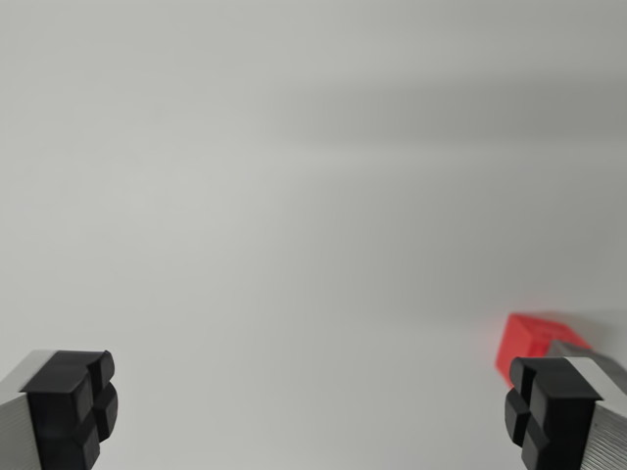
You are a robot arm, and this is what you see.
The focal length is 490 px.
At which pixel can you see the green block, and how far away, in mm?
Green block not found.
dist the spot at (2, 92) to the spot at (452, 435) in mm? Just the number.
530
Locate the red cube and estimate the distance from the camera (mm).
(529, 343), 418 millimetres
